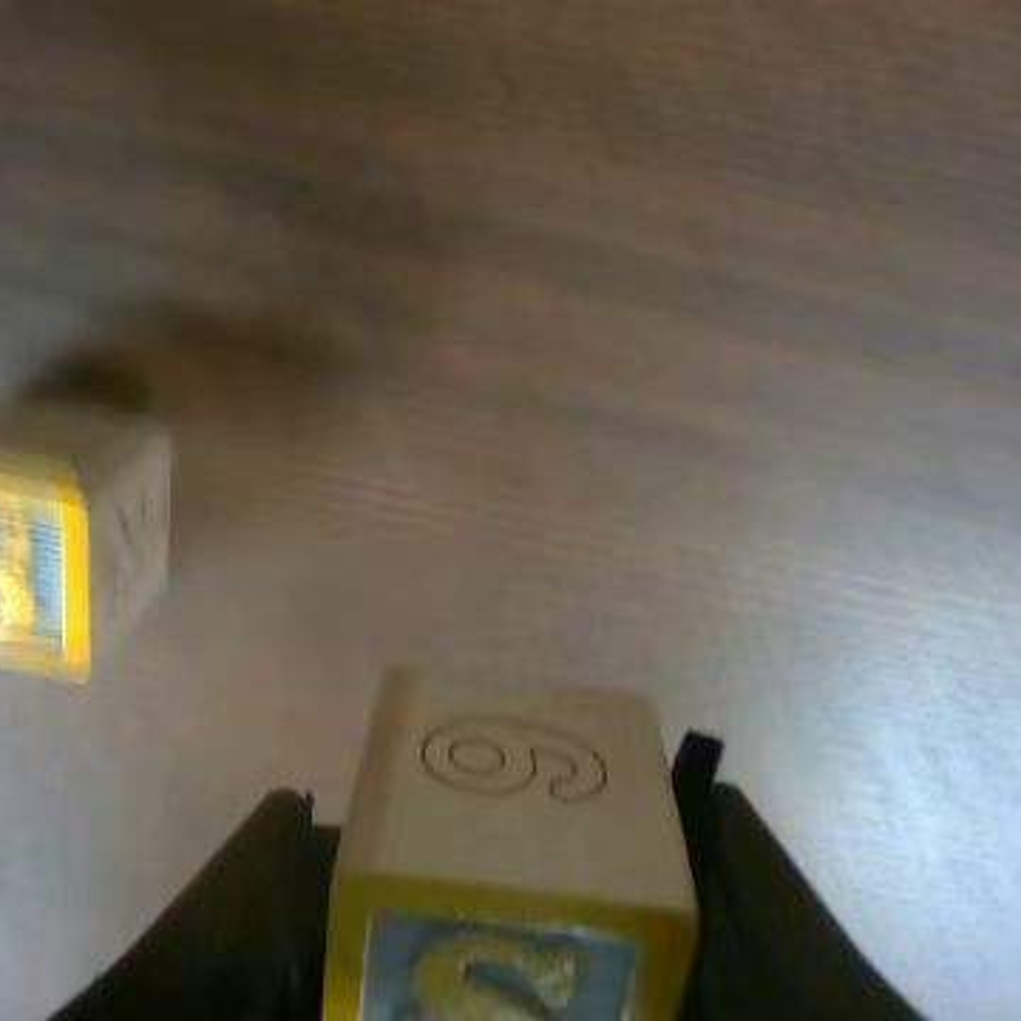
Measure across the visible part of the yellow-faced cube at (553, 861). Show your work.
Actual size ~ 2.8 cm
Opposite edges: (341, 846), (686, 871)
Size in pixels = sqrt((686 - 341)**2 + (871 - 846)**2) = 346 px
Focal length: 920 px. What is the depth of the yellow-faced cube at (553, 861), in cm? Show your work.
Distance = focal length * actual size / size in pixels = 920 * 2.8 / 346 = 7.4 cm
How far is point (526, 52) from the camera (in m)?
0.124
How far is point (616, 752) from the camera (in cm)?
8.8
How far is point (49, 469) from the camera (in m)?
0.130
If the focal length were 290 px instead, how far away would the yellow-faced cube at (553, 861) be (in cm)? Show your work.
Distance = focal length * actual size / size in pixels = 290 * 2.8 / 346 = 2.3 cm
